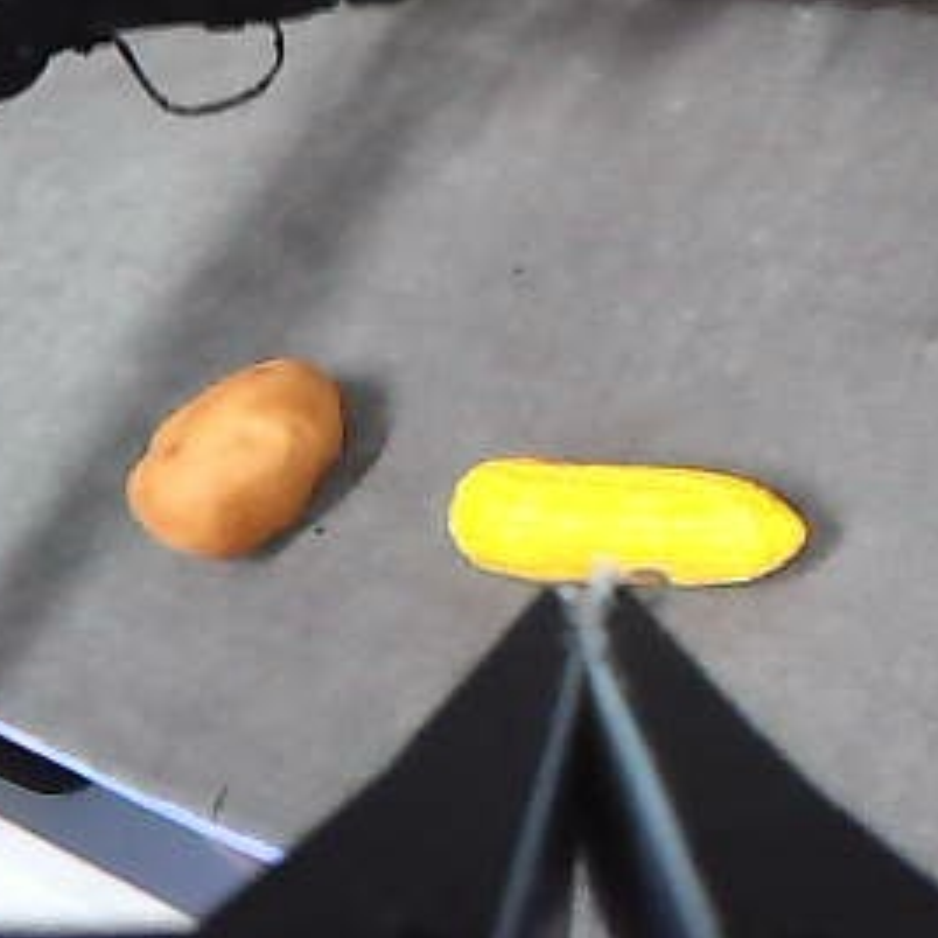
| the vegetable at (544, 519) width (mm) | 36 |
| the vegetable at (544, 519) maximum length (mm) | 131 |
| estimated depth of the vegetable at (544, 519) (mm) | 556 |
